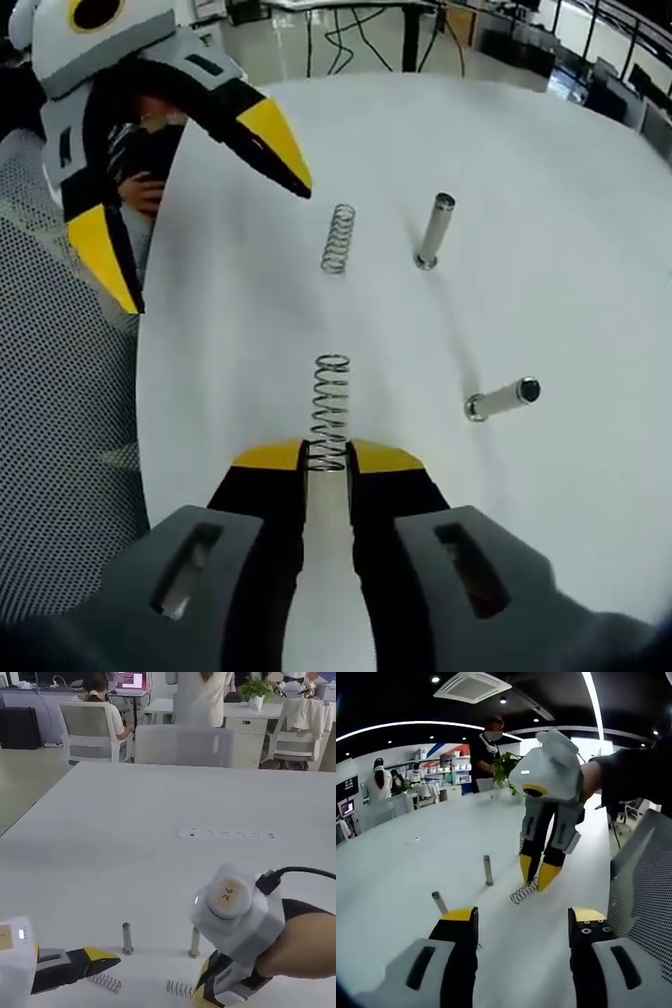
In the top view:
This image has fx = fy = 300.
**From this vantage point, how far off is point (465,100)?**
Seen from the camera, point (465,100) lies at a depth of 34.3 centimetres.

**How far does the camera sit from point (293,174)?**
The range from the camera to point (293,174) is 11.2 centimetres.

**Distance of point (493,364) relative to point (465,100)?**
The actual distance between point (465,100) and point (493,364) is close to 45.8 centimetres.

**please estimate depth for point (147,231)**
Point (147,231) is at a depth of 22.4 centimetres.

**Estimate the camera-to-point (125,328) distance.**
Point (125,328) has a depth from the camera of 19.8 centimetres.

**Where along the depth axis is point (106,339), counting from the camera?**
Point (106,339) is at a depth of 18.0 centimetres.

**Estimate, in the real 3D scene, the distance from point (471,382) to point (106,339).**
From point (471,382) to point (106,339) it is 26.3 centimetres.

